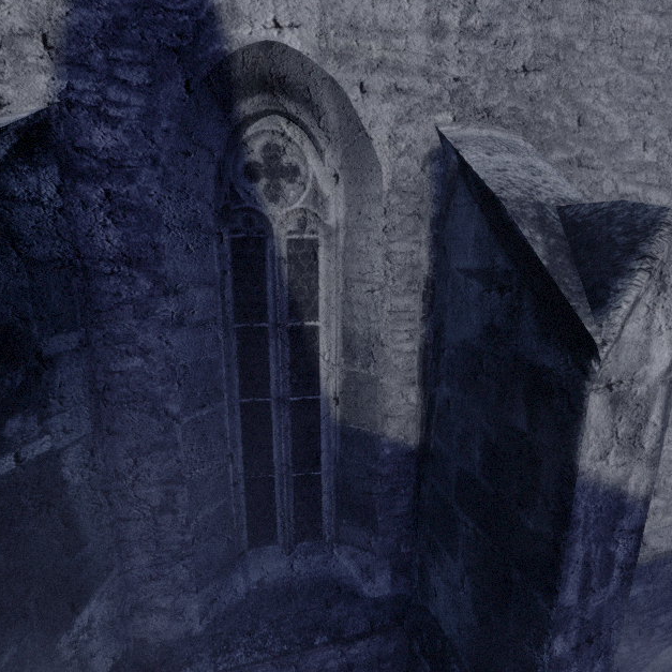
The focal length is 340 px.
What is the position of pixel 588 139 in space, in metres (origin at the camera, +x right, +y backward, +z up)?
(1.84, -2.49, 1.43)

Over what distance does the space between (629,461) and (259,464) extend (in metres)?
2.32

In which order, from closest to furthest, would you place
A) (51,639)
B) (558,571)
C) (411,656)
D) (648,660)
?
1. (558,571)
2. (51,639)
3. (411,656)
4. (648,660)

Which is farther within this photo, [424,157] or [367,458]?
[367,458]

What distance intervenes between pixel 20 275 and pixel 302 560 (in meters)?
2.78

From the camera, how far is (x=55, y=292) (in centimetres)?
179

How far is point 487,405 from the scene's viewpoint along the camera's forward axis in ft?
6.55

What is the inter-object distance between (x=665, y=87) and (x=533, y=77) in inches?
45.6

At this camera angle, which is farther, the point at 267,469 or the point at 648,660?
the point at 648,660

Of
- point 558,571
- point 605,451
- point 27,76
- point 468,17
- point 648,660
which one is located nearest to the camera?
point 605,451

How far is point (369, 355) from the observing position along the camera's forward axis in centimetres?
249

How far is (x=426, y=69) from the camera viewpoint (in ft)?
7.02

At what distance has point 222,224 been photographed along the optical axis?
229 cm

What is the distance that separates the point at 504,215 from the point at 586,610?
2.01m

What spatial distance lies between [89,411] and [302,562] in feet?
6.74

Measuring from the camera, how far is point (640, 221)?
1.37 meters

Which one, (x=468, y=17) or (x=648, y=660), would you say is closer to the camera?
(x=468, y=17)

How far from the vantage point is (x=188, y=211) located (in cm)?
209

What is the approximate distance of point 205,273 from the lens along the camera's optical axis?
2.23 meters

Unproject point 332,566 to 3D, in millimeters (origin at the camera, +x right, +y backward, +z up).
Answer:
(-27, -2886, -1945)

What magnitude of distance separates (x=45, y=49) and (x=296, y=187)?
54.8 inches

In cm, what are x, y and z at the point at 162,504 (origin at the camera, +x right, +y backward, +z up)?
(-117, -231, -113)

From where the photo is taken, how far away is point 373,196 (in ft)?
7.42
